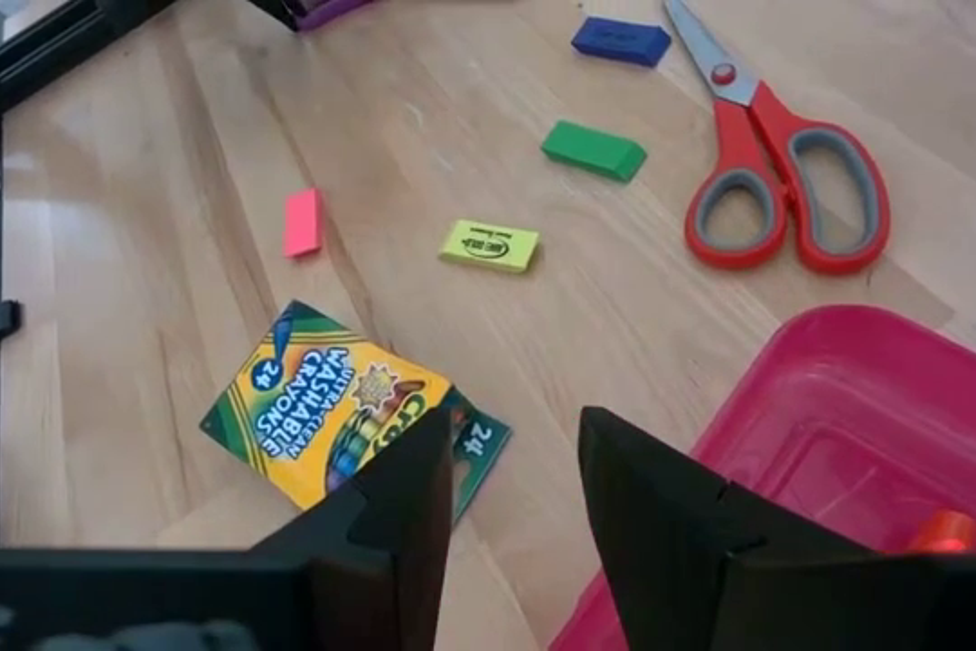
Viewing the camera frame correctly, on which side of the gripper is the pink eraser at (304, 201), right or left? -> left
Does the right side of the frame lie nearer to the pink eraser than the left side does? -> no
